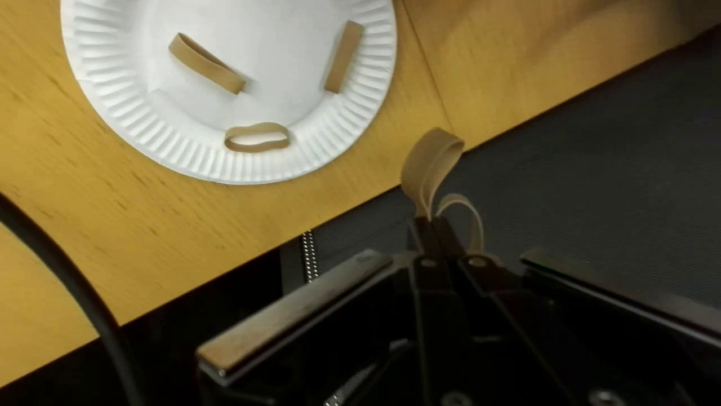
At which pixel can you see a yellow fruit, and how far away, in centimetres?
I can't find the yellow fruit in this picture.

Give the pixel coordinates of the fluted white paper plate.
(115, 93)

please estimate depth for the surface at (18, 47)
Maybe 28.0 centimeters.

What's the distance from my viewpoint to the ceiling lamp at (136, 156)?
I can't answer that: there isn't a ceiling lamp in the photo.

